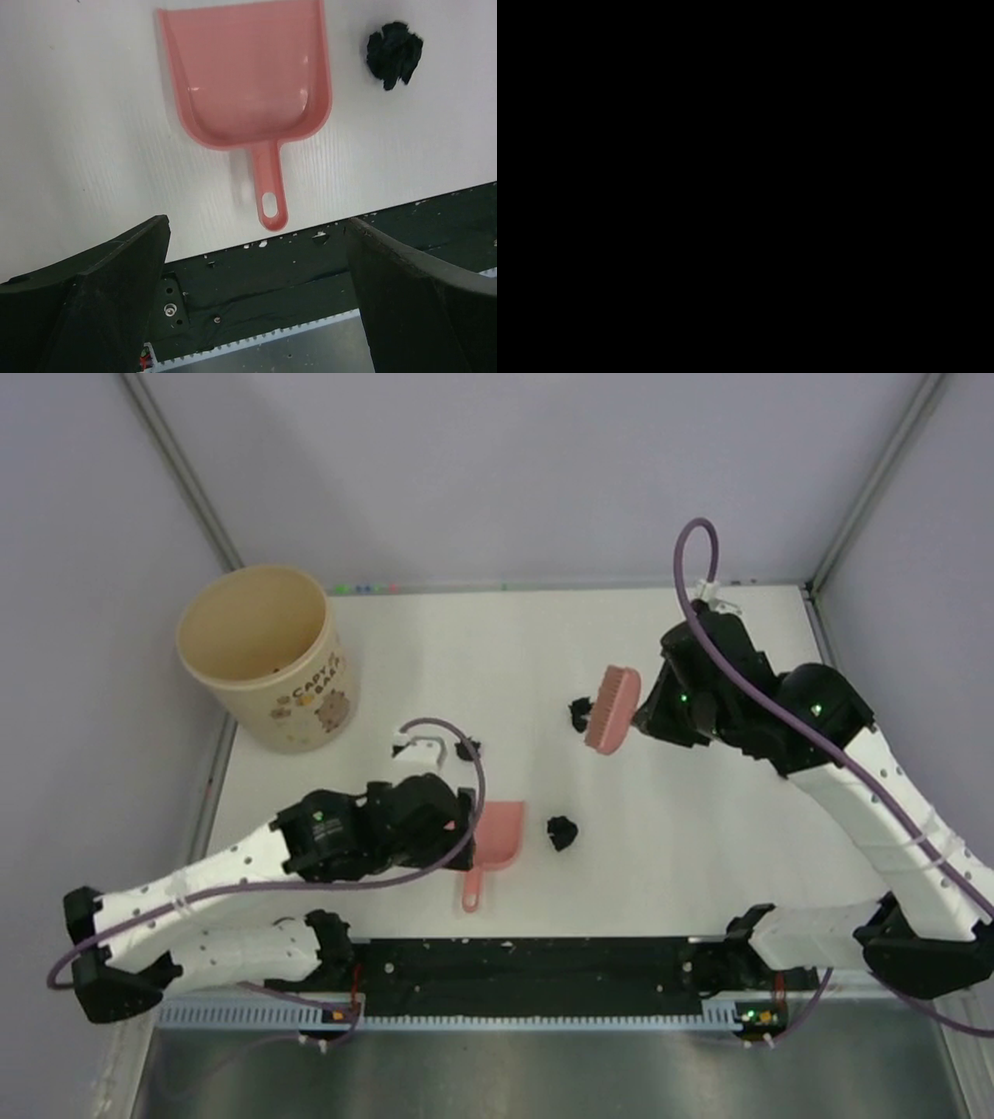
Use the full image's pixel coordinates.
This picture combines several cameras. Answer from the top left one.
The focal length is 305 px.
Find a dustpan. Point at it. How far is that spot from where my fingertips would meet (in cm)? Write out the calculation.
Where the fingertips would meet: at (254, 226), depth ≈ 14.9 cm
Dustpan: at (248, 77), depth ≈ 28.4 cm
Ahead = object depth − fingertip depth = 28.4 − 14.9 = 13.5 cm
Right of the fingertips ≈ -0.4 cm
Down from the fingertips ≈ -12.1 cm
Total distance = √(ahead² + right² + down²) = √(13.5² + (-0.4)² + (-12.1)²) = 18.1 cm
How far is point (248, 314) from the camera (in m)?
0.343
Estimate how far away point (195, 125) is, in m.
0.284
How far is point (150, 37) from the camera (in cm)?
26.3
